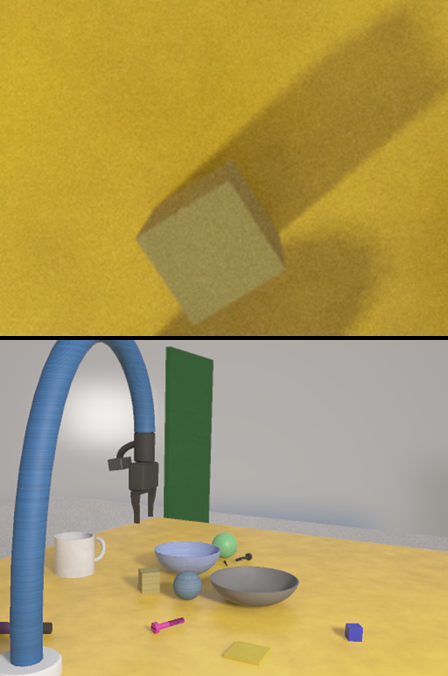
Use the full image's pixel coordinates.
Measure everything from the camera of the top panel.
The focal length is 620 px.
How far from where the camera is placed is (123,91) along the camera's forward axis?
24.2 centimetres

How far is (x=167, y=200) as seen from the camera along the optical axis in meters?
0.246

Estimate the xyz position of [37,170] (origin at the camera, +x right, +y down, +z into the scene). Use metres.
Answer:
(-0.074, 0.001, 0.248)

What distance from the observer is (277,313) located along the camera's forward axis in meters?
0.255

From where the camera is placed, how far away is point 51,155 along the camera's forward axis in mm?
247

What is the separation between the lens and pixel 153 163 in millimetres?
246

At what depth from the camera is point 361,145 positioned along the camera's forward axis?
24.2 centimetres

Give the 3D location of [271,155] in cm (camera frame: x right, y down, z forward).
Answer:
(1.9, -0.5, 24.4)

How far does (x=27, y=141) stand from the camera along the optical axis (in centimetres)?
24.7

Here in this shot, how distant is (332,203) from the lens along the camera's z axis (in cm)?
24.6

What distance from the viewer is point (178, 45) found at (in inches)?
9.37

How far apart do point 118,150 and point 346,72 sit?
0.094 m

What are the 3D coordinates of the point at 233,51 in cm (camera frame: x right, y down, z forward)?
(0.4, -4.5, 23.8)
